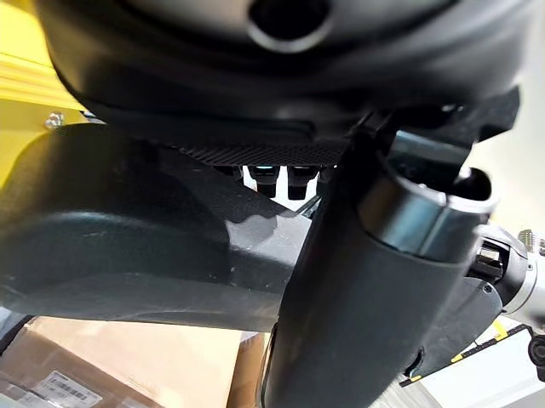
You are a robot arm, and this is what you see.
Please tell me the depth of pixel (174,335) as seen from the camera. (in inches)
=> 15.5
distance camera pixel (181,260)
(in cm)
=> 8.3
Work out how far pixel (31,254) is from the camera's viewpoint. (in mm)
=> 71
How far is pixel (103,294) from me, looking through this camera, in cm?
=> 8.4
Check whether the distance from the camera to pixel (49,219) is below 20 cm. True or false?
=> True
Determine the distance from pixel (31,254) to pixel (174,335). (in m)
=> 0.380
